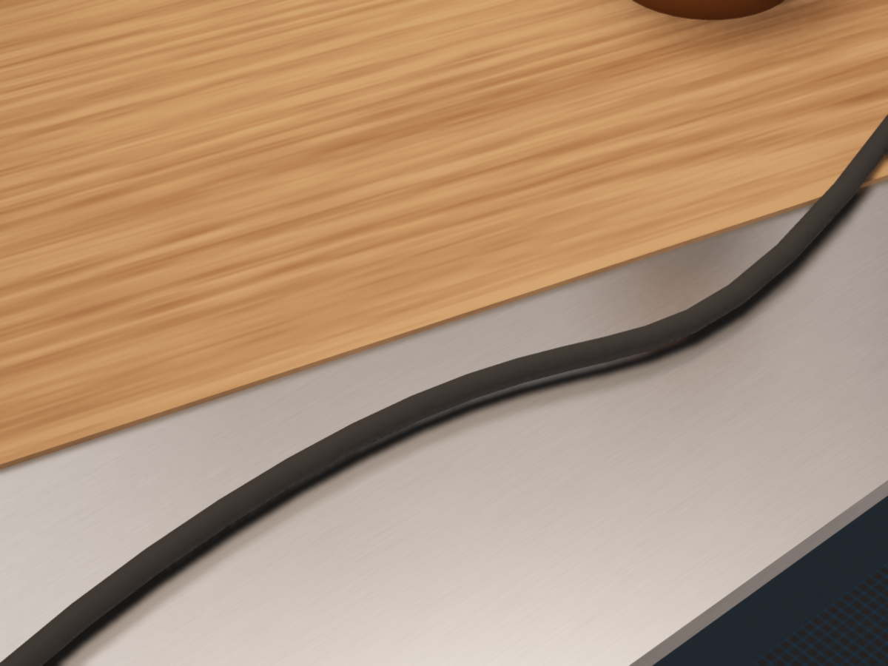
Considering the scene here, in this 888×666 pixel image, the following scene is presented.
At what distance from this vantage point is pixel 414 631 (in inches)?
16.18

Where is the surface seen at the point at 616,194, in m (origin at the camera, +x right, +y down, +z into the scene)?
(0.045, -0.036, 0.525)

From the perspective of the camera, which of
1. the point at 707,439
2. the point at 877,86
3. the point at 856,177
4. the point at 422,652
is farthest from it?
the point at 877,86

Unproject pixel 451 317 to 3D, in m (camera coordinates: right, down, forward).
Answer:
(0.002, -0.004, 0.487)

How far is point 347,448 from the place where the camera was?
1.462 feet

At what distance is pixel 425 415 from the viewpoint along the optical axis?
45.6 centimetres

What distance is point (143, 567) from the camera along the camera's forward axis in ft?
1.366

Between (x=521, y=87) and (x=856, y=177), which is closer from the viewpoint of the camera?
(x=856, y=177)

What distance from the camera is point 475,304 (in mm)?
491

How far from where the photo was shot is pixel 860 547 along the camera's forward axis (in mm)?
447

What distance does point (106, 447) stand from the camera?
0.455m

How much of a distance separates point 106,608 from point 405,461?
0.078m

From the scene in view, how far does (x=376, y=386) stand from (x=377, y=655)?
83 millimetres

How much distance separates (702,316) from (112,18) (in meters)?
0.220

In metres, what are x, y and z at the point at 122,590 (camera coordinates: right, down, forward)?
(-0.066, 0.053, 0.413)

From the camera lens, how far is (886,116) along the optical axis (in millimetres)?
543

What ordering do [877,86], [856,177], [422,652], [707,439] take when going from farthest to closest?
[877,86], [856,177], [707,439], [422,652]

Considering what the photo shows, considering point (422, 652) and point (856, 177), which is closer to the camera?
point (422, 652)

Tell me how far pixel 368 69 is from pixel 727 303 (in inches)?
5.73

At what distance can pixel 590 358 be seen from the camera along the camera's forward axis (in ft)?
1.537

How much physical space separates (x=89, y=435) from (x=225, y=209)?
0.090 m

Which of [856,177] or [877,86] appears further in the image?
[877,86]
